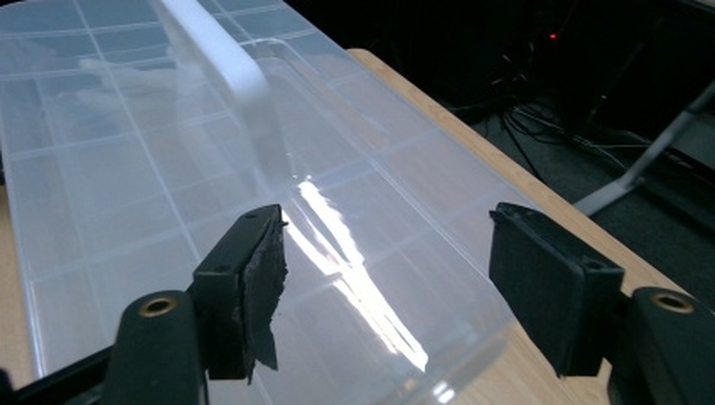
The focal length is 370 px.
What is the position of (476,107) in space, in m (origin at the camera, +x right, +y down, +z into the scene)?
(0.546, -0.434, 1.671)

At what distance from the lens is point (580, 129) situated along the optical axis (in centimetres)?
164.4

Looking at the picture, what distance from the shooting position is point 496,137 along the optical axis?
1.69 metres

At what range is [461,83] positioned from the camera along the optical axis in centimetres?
166.7

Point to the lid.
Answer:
(169, 169)

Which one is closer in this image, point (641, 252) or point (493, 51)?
point (641, 252)

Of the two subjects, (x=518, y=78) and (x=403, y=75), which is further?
(x=518, y=78)

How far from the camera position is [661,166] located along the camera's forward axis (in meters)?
1.69

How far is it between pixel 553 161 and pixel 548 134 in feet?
0.68

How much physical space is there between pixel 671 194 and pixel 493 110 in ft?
2.71

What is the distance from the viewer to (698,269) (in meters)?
1.29

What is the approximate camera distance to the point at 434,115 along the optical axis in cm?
53.0

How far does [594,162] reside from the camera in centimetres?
164.7

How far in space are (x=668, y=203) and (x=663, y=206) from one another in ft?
0.15

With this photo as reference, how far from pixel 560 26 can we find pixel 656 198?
2.953 feet

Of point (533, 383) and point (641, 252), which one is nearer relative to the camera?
point (533, 383)

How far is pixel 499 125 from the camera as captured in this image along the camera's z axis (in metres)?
1.75

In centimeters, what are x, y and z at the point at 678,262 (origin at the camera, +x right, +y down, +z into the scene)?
(115.2, 21.5, 130.2)
